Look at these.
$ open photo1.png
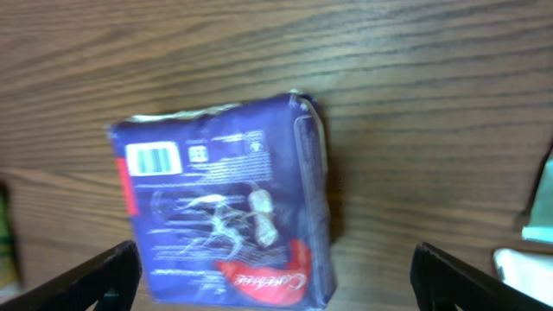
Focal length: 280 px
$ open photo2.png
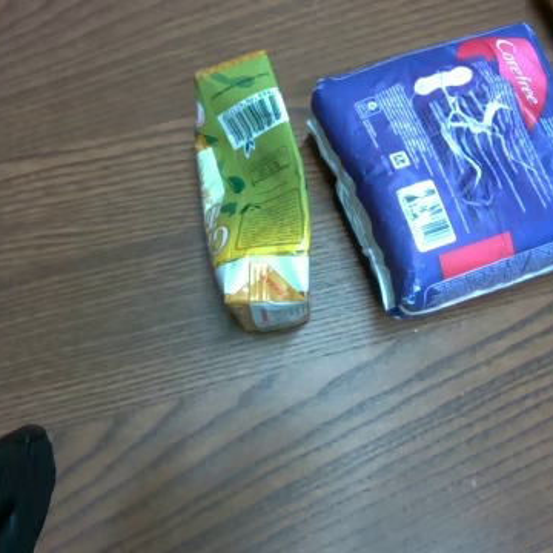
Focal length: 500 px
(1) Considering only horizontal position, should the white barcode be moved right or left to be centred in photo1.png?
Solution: right
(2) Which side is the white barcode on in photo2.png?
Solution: right
